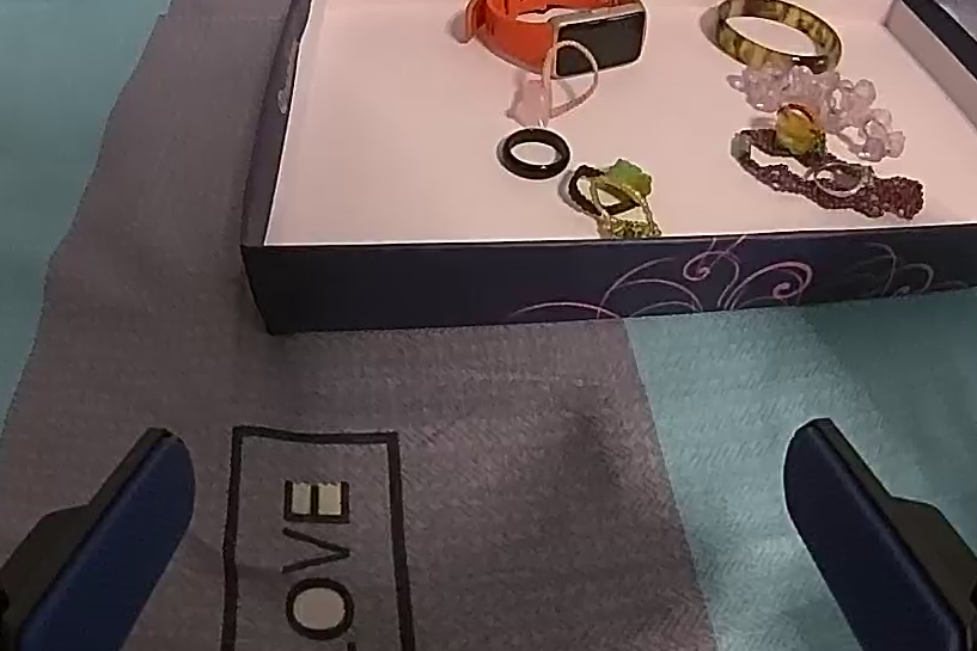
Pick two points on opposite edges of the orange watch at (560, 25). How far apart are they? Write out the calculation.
Actual size ≈ 7.4 cm
Opposite edges: (462, 25), (645, 25)
Apparent size = 645 − 462 = 183 px
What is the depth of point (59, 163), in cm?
23.4
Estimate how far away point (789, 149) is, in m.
0.248
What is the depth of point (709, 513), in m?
0.156
